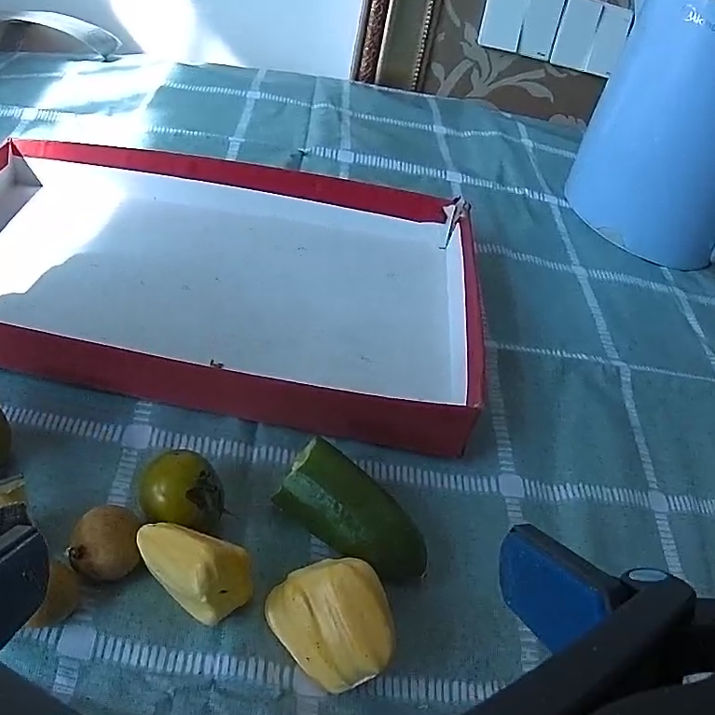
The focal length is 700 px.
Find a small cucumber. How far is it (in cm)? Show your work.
Pixel: (326, 491)
Opposite edges: (292, 466), (425, 568)
Span in pixels = sqrt((425 - 292)**2 + (568 - 466)**2) = 168 px
True span ~ 6.8 cm
Distance from the camera = focal length * true span / span in pixels = 700 * 6.8 / 168 = 28.3 cm
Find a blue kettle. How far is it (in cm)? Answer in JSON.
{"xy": [673, 146], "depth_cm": 45.5}
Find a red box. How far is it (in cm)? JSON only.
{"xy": [61, 259], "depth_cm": 40.2}
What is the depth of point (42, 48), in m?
0.701
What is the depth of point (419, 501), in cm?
30.9
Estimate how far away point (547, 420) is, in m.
0.355
